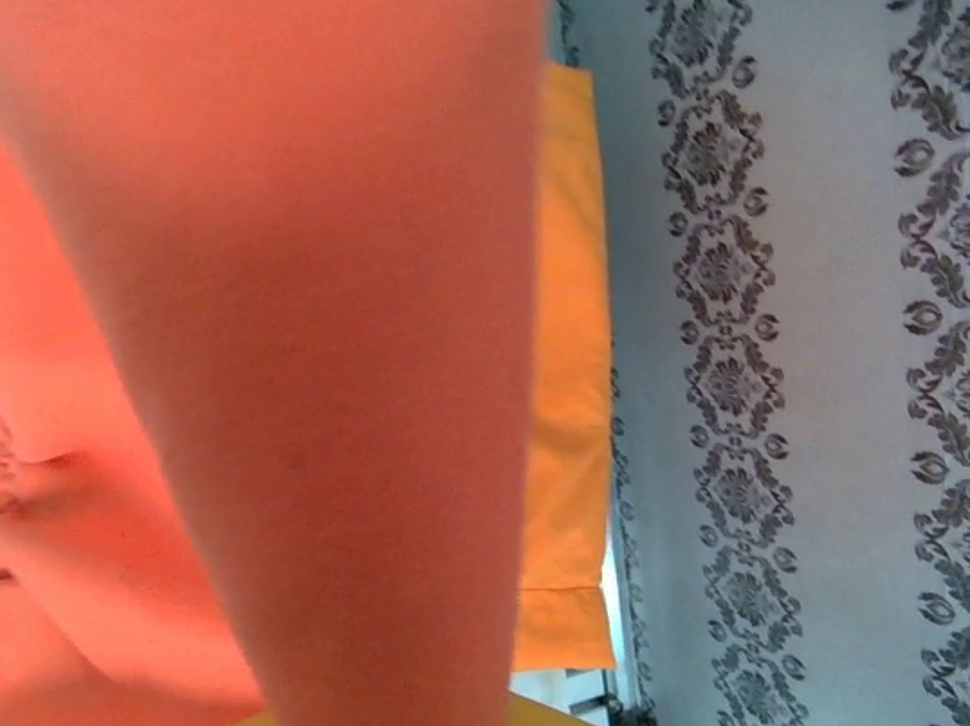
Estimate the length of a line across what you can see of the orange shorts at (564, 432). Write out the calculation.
Physical size ≈ 30.2 cm
Endpoints: (564, 65), (564, 667)
Size in pixels = 667 - 65 = 602 px
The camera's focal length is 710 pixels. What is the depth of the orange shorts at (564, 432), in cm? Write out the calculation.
Depth = focal length * physical size / size in pixels = 710 * 30.2 / 602 = 35.6 cm
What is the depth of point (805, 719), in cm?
36.3
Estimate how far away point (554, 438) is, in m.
0.353
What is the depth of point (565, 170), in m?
0.340
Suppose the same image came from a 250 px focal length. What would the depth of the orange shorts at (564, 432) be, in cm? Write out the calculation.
Depth = focal length * physical size / size in pixels = 250 * 30.2 / 602 = 12.5 cm
